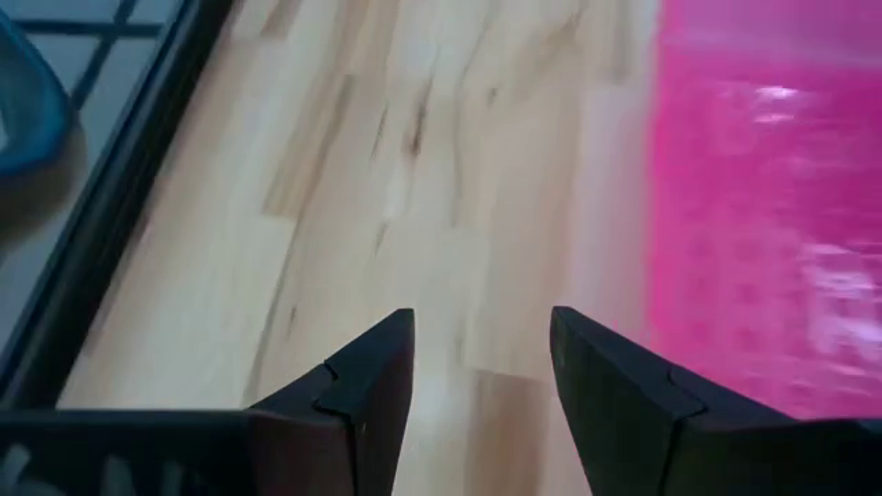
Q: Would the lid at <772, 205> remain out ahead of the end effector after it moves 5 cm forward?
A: Yes.
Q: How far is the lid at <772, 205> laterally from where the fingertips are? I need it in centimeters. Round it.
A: 13 cm to the right.
